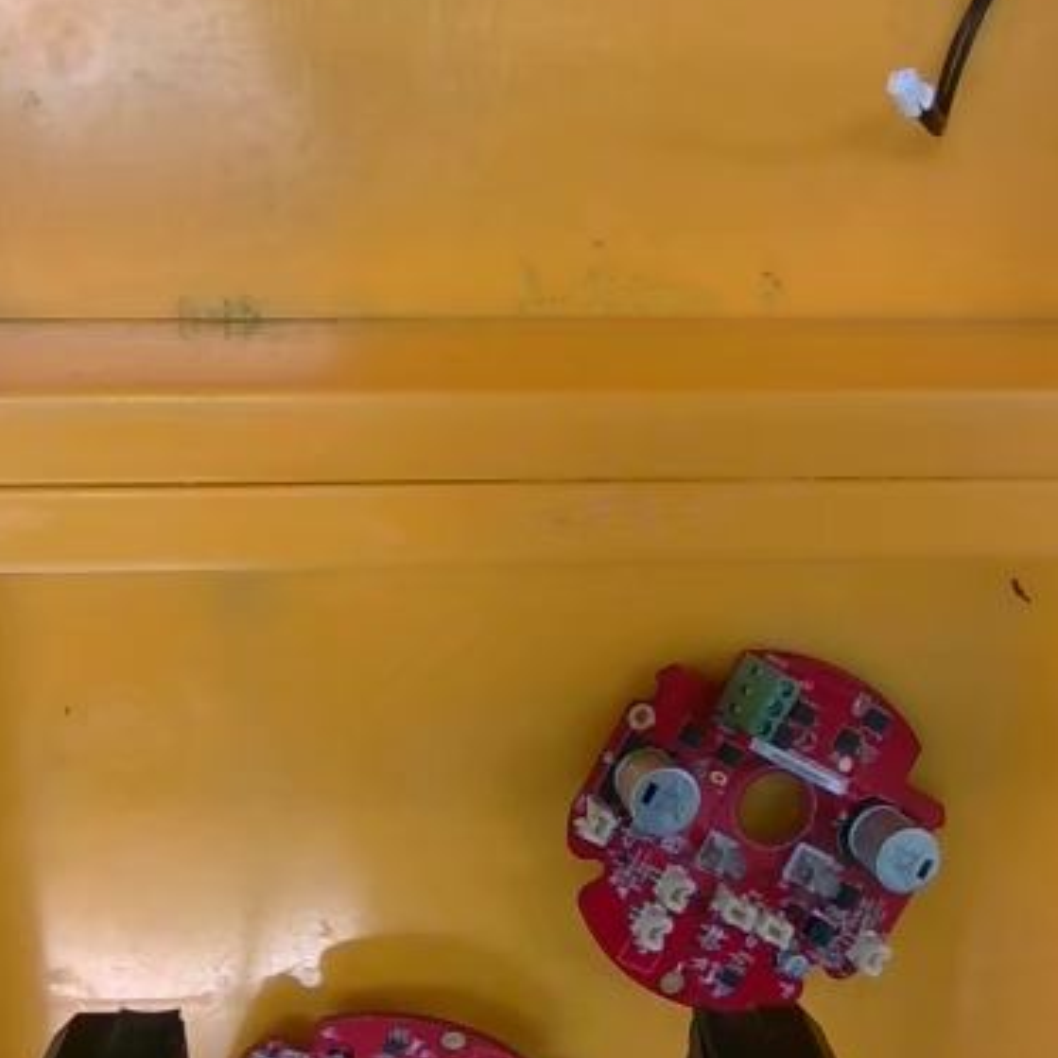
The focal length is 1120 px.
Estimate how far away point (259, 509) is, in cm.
18.5
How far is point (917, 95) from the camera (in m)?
0.20
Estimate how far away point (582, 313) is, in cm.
24.2
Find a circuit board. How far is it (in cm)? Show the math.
Pixel: (713, 906)
Opposite edges: (681, 1003), (816, 663)
Size in the image = √((816 − 681)² + (1003 − 663)²) = 366 px
True size ≈ 9.2 cm
Distance from the camera = focal length × true size / size in the image = 1120 × 9.2 / 366 = 28.2 cm
